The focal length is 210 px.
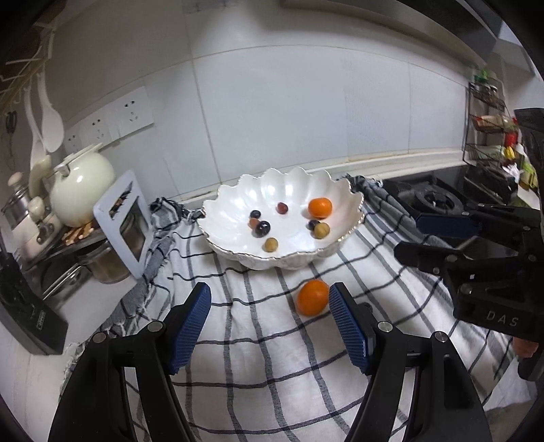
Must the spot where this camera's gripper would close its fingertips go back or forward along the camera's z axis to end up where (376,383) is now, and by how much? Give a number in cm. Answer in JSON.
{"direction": "back", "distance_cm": 8.4}

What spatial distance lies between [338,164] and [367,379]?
0.489 meters

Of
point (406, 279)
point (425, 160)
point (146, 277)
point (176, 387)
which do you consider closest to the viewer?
point (176, 387)

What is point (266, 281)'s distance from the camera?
0.301 metres

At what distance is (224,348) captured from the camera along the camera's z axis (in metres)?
0.224

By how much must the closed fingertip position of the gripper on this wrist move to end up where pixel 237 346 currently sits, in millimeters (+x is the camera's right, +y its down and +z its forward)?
(-38, 105, 93)

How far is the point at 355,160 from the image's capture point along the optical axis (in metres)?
0.520

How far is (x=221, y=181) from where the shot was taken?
468mm

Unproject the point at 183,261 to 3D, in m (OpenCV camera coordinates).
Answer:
(-0.158, 0.056, 0.359)

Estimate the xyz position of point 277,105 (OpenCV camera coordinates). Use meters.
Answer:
(0.018, -0.272, 0.396)

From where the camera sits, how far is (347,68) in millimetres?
363

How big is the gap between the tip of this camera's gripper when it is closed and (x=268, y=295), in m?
0.160

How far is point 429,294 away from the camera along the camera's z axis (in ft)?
0.735

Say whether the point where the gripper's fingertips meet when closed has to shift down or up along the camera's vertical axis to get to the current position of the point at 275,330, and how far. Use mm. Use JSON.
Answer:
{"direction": "down", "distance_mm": 88}

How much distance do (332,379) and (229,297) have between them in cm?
18.0

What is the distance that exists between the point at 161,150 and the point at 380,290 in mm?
485

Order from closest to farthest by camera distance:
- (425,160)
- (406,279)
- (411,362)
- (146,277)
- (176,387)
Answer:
1. (411,362)
2. (176,387)
3. (406,279)
4. (146,277)
5. (425,160)

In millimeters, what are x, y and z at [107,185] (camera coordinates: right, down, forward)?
(-300, -85, 296)

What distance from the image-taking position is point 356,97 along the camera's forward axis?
412 mm

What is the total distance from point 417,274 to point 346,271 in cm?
11.5

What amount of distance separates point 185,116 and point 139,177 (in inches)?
6.87

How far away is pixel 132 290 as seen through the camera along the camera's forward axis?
28.6 centimetres

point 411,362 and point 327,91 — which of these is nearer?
point 411,362

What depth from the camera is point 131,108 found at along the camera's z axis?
30.8 centimetres

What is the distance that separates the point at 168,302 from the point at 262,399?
0.197 m

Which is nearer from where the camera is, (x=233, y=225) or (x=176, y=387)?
(x=176, y=387)

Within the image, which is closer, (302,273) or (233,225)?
(302,273)
